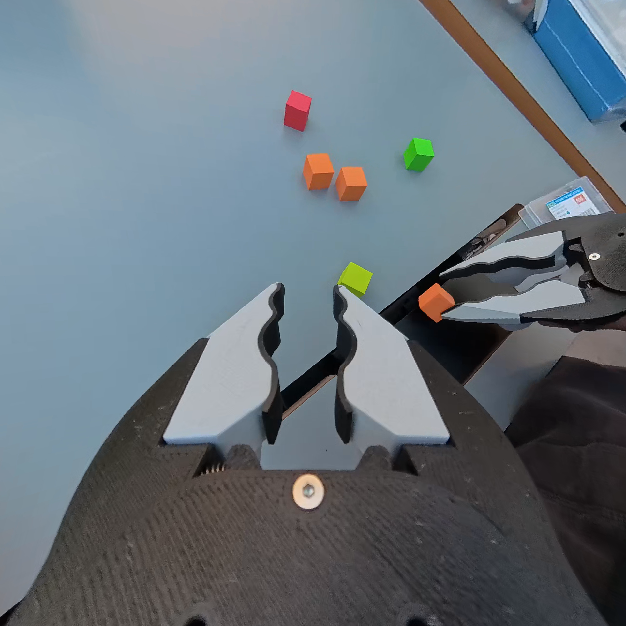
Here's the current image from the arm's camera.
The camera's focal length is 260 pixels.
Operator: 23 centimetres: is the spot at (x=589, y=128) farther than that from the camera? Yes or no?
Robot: Yes.
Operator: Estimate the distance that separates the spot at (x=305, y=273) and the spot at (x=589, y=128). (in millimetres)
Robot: 565
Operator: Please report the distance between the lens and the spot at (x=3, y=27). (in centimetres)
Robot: 27.1
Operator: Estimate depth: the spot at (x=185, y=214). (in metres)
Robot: 0.263
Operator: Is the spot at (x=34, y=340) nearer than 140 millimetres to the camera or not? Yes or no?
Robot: No.
